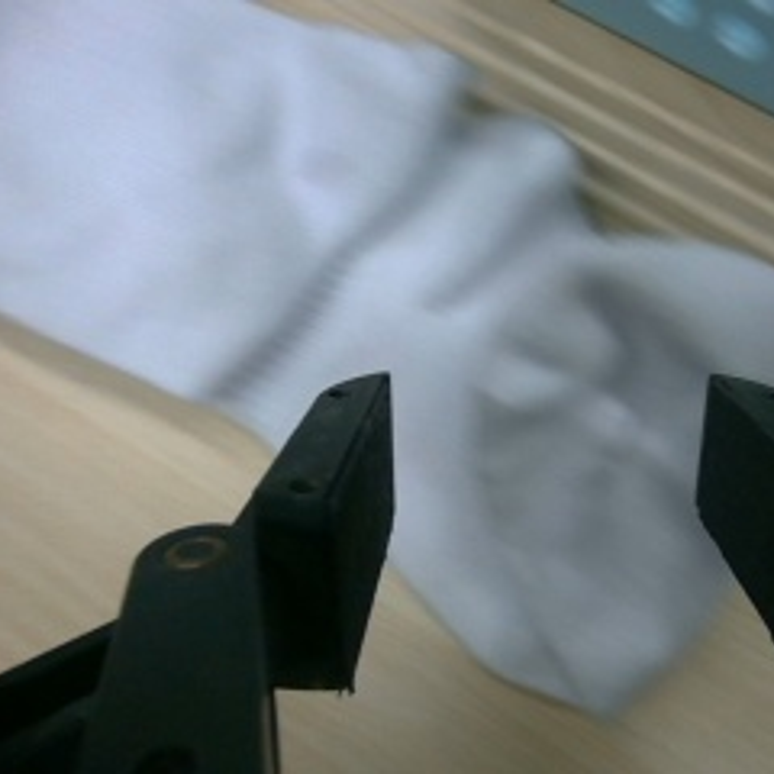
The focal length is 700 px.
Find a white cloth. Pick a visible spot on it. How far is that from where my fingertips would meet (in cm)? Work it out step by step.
Where the fingertips would meet: at (544, 426), depth ≈ 11.2 cm
White cloth: at (198, 175), depth ≈ 16.5 cm
Ahead = object depth − fingertip depth = 16.5 − 11.2 = 5.3 cm
Right of the fingertips ≈ -7.7 cm
Down from the fingertips ≈ -5.6 cm
Straight-line distance = √(ahead² + right² + down²) = √(5.3² + (-7.7)² + (-5.6)²) = 10.9 cm
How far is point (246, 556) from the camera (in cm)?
6.7
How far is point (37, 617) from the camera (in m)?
0.159
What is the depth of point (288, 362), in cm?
16.0
